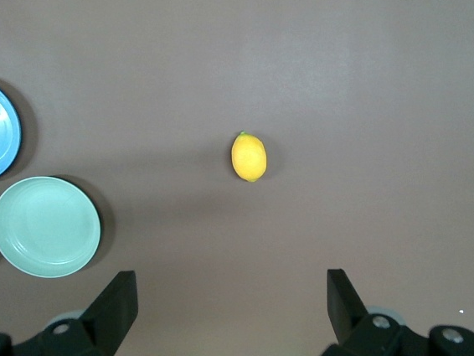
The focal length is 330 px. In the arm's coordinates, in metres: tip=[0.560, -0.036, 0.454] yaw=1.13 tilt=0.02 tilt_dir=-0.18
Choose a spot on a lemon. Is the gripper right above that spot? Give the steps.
Lemon: pixel (249, 157)
Going straight down, the gripper lands at: (244, 160)
Gap right in the image: about 0.008 m
Gap up in the image: about 0.005 m
Image right, in the arm's axes = (cos(yaw), sin(yaw)) = (cos(1.13), sin(1.13)) = (0.427, 0.904)
Image up, in the arm's axes = (-sin(yaw), cos(yaw)) = (-0.904, 0.427)
Move = gap right * image right + gap up * image up = 0.008 * (0.427, 0.904) + 0.005 * (-0.904, 0.427) = (-0.001, 0.009) m
New position = tip + move = (0.560, -0.036) + (-0.001, 0.009) = (0.559, -0.027) m
Length of the move = sqrt((-0.001)^2 + 0.009^2) = 0.009 m
Lined up (within 0.02 m)? 0.009 < 0.02, so yes
